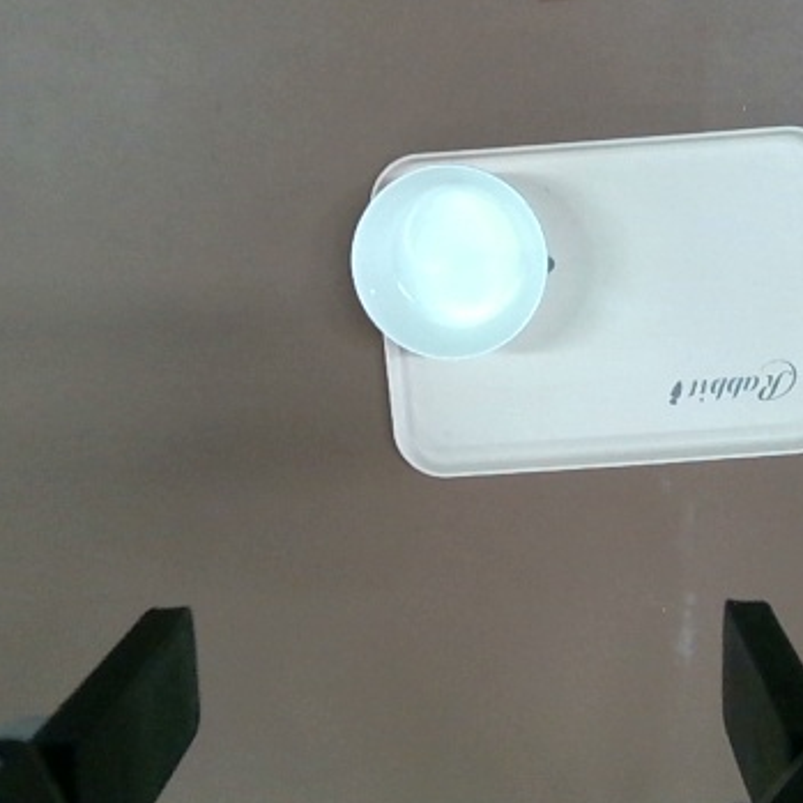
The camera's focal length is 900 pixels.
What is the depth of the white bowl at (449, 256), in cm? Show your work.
Actual size: about 11.9 cm
Opposite edges: (353, 262), (546, 262)
Size in the image = 546 - 353 = 193 px
Depth = focal length * actual size / size in the image = 900 * 11.9 / 193 = 55.5 cm
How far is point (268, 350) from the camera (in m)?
0.61
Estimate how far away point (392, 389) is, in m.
0.61
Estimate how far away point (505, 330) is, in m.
0.56
